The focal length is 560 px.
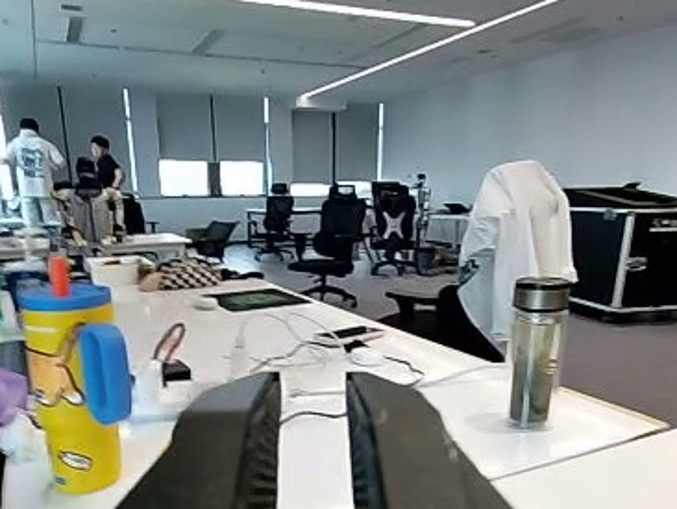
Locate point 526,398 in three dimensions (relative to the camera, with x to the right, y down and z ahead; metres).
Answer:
(0.238, 0.184, 0.704)

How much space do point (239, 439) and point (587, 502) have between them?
558 millimetres

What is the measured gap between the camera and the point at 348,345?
1064mm

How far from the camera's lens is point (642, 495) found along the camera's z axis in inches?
21.16

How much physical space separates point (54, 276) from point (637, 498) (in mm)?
599

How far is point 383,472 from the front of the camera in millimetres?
66

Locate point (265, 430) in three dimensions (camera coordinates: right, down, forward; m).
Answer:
(-0.011, 0.026, 0.080)

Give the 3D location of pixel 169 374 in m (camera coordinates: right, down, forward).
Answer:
(-0.268, 0.189, 0.852)

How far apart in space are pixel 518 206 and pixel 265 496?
6.565 ft

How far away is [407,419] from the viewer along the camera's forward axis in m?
0.077

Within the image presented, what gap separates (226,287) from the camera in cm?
173.3

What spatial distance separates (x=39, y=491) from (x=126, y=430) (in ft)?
0.527

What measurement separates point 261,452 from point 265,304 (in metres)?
1.416

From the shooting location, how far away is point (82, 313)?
51.3cm

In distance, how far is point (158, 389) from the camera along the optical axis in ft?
2.425

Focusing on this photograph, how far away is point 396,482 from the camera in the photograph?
0.210 feet

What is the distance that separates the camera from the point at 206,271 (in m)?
1.827

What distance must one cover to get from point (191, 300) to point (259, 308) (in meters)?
0.234
